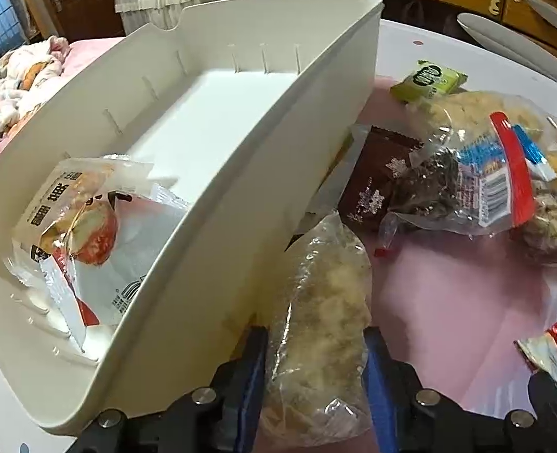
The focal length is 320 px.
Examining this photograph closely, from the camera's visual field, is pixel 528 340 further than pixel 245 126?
No

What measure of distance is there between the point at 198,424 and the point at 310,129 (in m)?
0.129

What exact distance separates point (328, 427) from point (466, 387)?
7.0 centimetres

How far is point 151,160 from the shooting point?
23.3 centimetres

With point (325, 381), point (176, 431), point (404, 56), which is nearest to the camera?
point (176, 431)

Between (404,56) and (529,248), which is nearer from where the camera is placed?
(529,248)

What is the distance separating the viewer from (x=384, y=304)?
0.136 metres

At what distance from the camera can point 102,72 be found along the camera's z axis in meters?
0.263

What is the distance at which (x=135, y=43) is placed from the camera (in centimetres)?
28.4

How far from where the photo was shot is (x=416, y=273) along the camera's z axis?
0.141 meters

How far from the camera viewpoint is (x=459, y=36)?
1048 mm

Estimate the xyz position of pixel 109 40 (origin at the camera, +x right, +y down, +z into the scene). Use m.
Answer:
(-0.749, -0.817, 1.078)

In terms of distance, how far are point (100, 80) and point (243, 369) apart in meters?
0.314

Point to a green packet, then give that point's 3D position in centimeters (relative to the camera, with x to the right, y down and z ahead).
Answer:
[428, 80], at (11.6, -12.0, 21.8)

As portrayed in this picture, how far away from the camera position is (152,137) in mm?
253

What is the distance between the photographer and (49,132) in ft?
0.765

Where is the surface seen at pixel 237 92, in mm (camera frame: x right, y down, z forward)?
(-39, -120, 269)

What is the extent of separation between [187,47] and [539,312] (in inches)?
15.58

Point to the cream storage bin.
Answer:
[187, 237]
